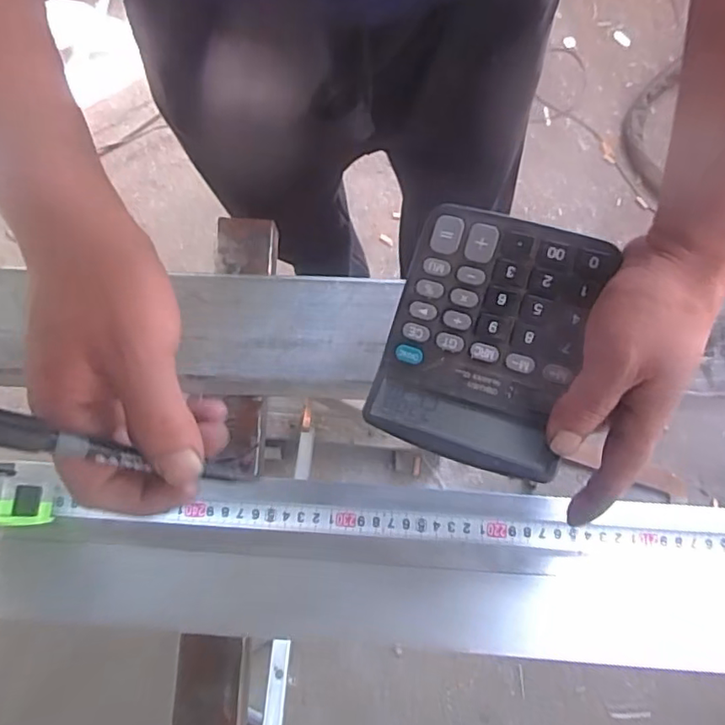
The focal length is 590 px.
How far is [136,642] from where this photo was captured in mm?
1079

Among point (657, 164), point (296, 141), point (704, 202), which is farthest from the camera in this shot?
point (657, 164)

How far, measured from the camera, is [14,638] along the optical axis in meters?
1.206

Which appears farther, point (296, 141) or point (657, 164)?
point (657, 164)

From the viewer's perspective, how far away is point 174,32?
51.5 centimetres

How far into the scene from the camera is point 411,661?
114.1 cm

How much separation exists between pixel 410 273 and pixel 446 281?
0.074 feet

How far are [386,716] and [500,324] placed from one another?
1023 mm

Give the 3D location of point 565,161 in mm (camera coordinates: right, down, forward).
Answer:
(474, -470, 1372)

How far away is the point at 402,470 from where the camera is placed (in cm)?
119.8

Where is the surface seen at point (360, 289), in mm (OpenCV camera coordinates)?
(-1, -52, 417)

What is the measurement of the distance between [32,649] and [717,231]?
1394mm

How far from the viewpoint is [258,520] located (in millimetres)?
387

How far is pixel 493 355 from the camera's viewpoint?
34.5 centimetres

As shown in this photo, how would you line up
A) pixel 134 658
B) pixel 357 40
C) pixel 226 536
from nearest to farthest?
1. pixel 226 536
2. pixel 357 40
3. pixel 134 658

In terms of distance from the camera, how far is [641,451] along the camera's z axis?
31.7 centimetres

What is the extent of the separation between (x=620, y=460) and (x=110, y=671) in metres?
1.079

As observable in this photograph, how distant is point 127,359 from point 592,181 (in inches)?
53.33

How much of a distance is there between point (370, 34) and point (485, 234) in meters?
0.238

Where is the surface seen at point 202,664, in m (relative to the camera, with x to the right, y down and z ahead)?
(-0.116, 0.220, 0.426)

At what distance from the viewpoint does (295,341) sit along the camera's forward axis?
16.35 inches

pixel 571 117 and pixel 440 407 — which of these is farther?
pixel 571 117

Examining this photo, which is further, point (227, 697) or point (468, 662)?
point (468, 662)
